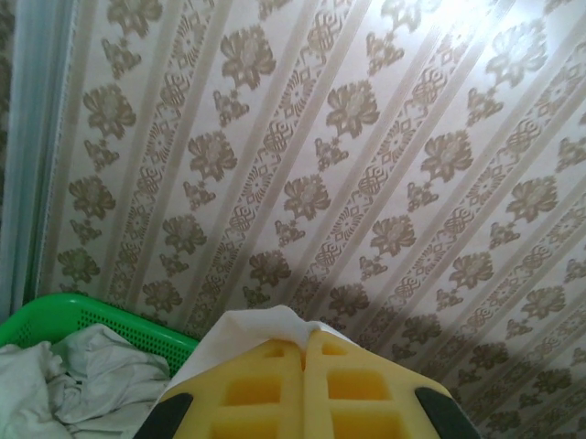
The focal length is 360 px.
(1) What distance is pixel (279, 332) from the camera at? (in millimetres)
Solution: about 93mm
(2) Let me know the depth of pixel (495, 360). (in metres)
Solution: about 0.632m
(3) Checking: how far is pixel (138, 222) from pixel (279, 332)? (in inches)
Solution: about 19.7in
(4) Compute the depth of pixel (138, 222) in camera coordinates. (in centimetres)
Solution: about 53.6cm
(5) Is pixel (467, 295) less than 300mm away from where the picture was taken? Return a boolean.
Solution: false
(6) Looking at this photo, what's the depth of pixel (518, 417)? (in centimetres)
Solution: about 69.9cm
